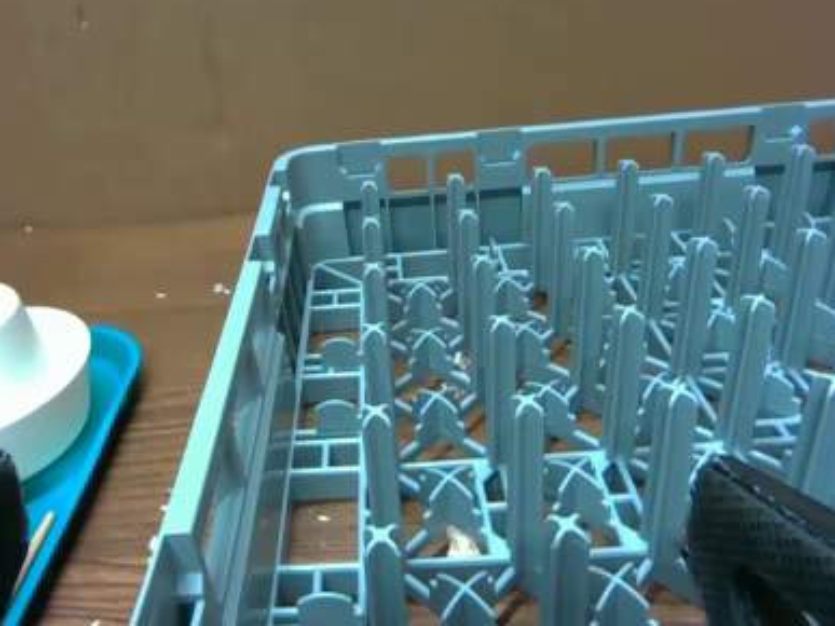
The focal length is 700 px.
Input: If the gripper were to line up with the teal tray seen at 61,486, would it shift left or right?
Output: Left, that's it.
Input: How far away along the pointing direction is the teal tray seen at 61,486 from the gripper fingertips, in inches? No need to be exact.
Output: About 8 in.
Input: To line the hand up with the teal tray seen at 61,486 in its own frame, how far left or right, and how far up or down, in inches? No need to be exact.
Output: Shift 6 in left and 7 in down.
